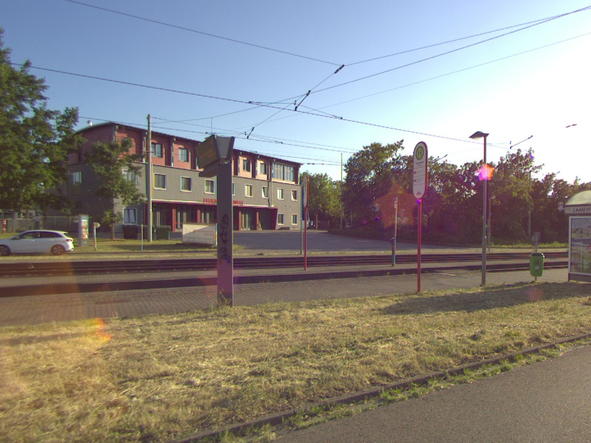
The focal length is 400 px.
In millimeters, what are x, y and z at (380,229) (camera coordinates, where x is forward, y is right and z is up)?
(56215, 12036, -1042)

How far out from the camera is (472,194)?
53849mm

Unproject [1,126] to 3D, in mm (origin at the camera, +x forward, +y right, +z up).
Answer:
(33421, -22418, 6979)

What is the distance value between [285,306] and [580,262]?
10.6 metres

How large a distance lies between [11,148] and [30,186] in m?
3.49

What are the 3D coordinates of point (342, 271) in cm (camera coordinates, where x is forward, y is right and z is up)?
(1550, 184, -189)

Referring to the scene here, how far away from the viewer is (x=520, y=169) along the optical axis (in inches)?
2408

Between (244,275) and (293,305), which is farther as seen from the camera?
(244,275)

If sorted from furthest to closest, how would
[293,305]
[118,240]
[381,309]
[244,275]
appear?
[118,240] > [244,275] > [293,305] > [381,309]

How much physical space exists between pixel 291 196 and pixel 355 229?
20.6m

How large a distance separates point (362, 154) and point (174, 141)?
26.2m

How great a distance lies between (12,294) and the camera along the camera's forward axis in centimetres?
1035

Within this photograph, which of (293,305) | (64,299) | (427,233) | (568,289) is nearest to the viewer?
(293,305)

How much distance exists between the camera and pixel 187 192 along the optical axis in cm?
5618

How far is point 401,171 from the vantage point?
232 feet

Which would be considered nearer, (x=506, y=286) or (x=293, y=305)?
(x=293, y=305)

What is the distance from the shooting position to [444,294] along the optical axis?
9190mm

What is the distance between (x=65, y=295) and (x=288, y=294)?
17.9ft

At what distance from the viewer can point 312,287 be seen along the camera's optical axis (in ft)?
35.2

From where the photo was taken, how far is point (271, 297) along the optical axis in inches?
360

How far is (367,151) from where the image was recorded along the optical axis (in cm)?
6329

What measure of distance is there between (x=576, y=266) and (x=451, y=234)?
41337 millimetres

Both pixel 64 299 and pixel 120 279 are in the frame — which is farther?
pixel 120 279
